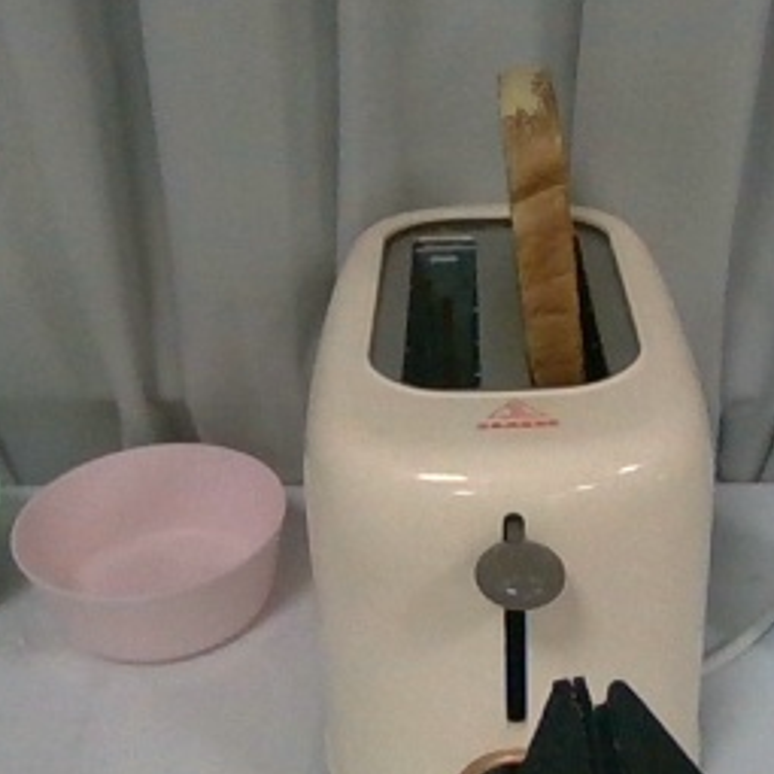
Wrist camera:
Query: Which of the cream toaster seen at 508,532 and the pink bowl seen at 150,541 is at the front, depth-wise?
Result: the cream toaster
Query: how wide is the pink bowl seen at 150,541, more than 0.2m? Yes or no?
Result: no
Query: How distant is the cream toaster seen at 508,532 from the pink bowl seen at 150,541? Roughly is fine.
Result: approximately 29cm
